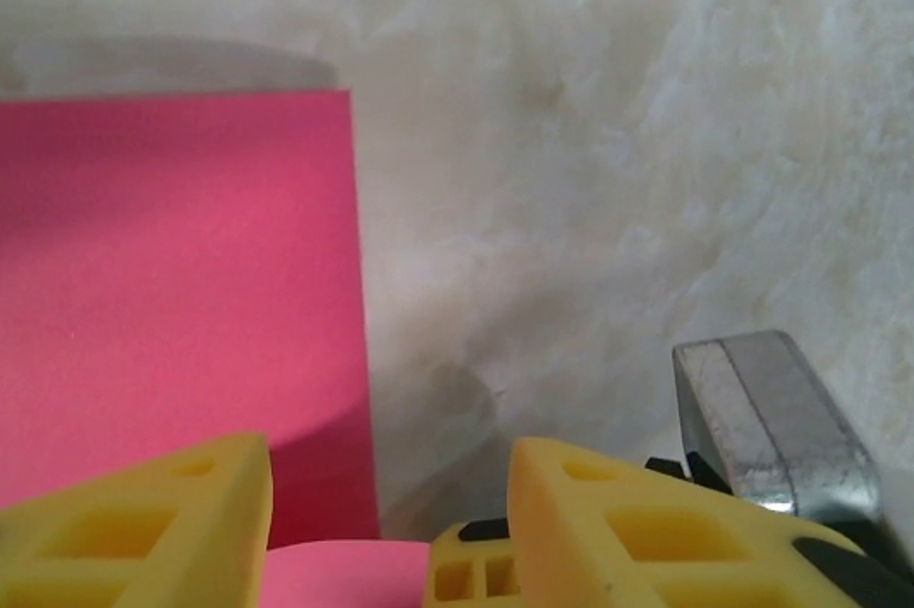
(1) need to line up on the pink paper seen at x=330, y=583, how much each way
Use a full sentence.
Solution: You point straight at the pink paper seen at x=330, y=583 after moving 0.014 metres to the left and 0.073 metres down.
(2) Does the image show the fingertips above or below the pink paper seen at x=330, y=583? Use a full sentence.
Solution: The fingertips appear above the pink paper seen at x=330, y=583 in the image.
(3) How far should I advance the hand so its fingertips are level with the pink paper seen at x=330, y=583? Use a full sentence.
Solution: Along the tool axis, the pink paper seen at x=330, y=583 sits beyond the tool tip by 0.035 metres.
